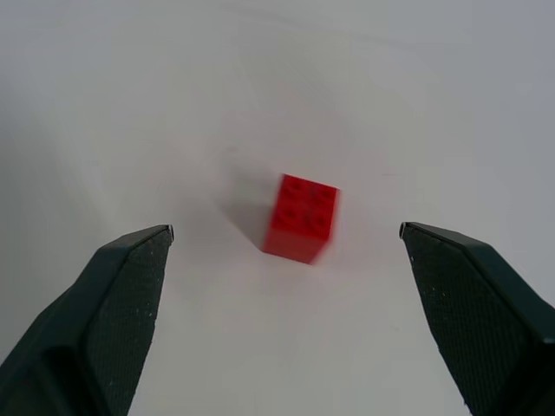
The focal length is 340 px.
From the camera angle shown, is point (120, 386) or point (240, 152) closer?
point (120, 386)

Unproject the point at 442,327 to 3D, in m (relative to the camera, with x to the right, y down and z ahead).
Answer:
(0.040, 0.029, 0.080)

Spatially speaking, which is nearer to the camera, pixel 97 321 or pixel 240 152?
pixel 97 321

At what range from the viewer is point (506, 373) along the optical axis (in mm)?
61

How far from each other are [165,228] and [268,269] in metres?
0.093

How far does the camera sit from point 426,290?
0.089 metres

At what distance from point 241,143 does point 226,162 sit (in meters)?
0.018

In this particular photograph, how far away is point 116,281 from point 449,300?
0.237 ft

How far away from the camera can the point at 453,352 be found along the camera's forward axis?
0.076 meters

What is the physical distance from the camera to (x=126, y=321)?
0.070 m

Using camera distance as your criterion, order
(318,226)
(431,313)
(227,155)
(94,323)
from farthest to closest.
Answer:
(227,155), (318,226), (431,313), (94,323)

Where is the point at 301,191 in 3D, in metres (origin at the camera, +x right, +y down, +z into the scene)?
(0.014, -0.008, 0.168)

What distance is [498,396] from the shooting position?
63 millimetres

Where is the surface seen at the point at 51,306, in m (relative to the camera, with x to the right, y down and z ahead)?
(-0.040, 0.018, 0.062)

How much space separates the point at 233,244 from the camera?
0.192 m

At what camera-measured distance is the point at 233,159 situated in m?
0.222

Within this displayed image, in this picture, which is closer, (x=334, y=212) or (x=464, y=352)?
(x=464, y=352)

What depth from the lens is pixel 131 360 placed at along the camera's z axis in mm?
72

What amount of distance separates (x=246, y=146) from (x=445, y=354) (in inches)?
6.96

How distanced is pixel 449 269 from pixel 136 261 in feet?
0.235

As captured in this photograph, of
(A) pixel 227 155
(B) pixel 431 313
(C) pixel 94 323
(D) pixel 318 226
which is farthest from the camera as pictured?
(A) pixel 227 155

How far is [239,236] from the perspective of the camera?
195 mm

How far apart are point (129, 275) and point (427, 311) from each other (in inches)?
2.90
